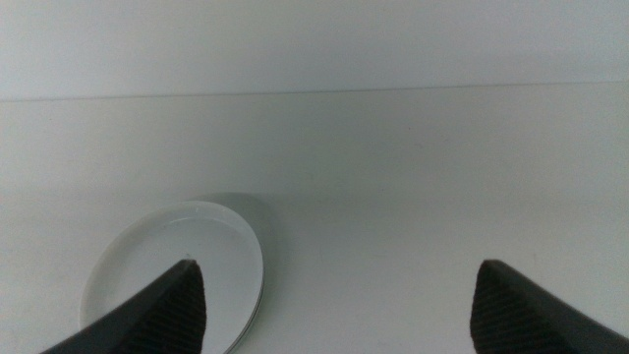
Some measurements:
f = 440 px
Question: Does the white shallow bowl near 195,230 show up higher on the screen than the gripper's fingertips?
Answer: Yep.

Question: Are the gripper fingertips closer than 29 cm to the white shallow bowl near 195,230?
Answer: Nope.

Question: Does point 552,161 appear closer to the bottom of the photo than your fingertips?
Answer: Nope.

